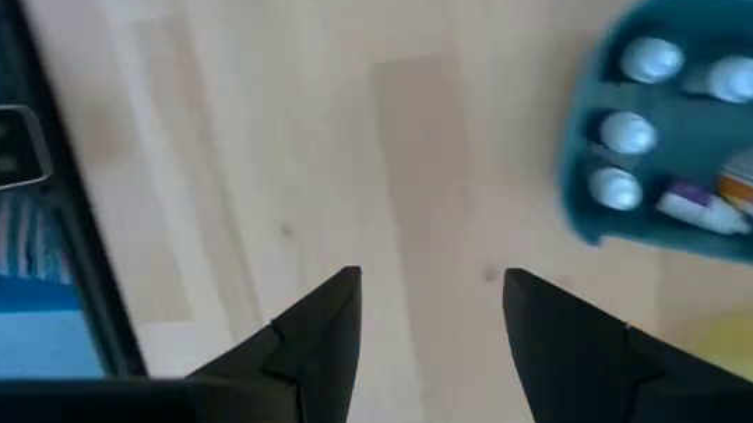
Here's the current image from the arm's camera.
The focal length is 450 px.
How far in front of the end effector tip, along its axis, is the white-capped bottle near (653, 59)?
About 9.8 cm
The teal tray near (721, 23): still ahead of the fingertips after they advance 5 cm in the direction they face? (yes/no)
Yes
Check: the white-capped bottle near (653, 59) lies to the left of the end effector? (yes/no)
No
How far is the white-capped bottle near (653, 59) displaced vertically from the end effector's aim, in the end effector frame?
Up: 4.9 cm
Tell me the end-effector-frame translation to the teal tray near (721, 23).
Right: 12.1 cm / up: 6.3 cm / forward: 10.1 cm
